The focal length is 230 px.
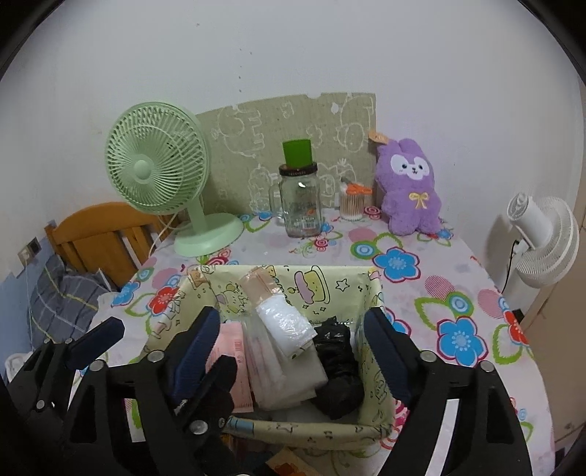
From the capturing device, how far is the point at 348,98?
0.406 metres

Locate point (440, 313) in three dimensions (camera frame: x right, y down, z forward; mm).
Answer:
(203, 86, 250)

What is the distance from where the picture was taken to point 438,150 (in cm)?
43.9

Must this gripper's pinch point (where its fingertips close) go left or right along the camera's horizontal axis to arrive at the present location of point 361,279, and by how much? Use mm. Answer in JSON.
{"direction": "right", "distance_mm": 67}

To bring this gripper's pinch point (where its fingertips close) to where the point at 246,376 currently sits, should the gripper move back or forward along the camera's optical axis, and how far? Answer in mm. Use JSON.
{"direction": "forward", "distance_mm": 53}

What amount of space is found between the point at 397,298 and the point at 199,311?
0.258 metres

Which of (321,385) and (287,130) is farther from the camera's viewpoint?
(287,130)

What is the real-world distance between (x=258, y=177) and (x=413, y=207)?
364 mm

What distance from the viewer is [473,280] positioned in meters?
0.283

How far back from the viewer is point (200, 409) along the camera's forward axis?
0.222 feet

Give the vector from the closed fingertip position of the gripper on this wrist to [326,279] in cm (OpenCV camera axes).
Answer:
(3.3, -0.9, 8.6)

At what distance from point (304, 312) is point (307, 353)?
5.6 centimetres

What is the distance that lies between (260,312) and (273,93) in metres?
0.460

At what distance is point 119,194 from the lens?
34.2 cm

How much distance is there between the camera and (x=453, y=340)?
212 millimetres

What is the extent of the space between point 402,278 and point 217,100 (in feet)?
1.763

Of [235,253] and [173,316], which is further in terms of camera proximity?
[235,253]

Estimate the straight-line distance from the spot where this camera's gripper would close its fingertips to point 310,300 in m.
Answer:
0.105

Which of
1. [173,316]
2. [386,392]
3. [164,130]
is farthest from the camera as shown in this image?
[164,130]

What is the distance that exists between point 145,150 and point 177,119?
72 mm

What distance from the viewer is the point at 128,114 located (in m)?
0.246

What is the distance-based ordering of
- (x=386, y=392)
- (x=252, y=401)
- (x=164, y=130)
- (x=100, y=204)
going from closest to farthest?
1. (x=386, y=392)
2. (x=252, y=401)
3. (x=164, y=130)
4. (x=100, y=204)

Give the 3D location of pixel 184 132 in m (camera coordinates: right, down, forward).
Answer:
(-0.164, -0.182, 0.285)

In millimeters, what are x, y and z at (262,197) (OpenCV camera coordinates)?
(-74, -136, 565)

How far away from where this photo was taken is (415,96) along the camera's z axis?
373 mm

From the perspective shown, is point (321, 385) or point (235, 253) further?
point (235, 253)

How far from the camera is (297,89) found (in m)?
0.405
